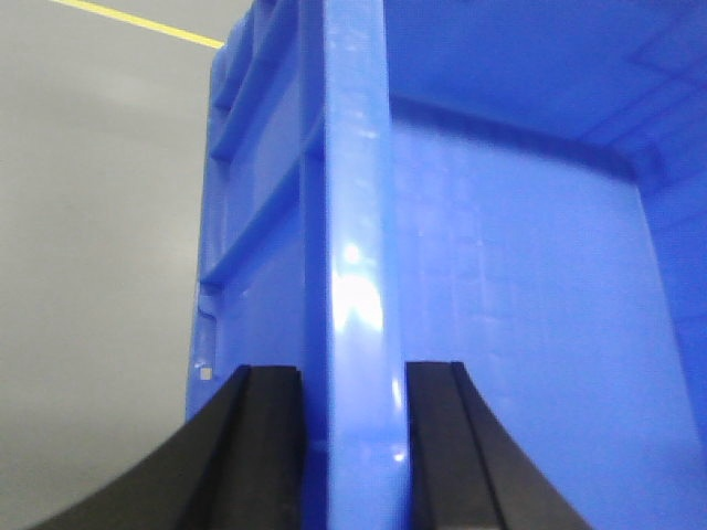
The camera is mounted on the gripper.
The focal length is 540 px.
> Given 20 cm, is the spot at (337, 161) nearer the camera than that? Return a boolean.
true
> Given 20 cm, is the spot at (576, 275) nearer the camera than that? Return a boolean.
false
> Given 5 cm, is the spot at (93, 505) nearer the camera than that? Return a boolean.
false
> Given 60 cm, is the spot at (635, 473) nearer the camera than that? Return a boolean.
true
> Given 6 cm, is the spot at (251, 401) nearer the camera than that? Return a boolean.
false
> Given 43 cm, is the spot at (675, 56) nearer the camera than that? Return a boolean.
true
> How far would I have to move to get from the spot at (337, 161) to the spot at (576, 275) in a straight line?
29.2 cm
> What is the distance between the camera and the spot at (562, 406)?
31.7 cm
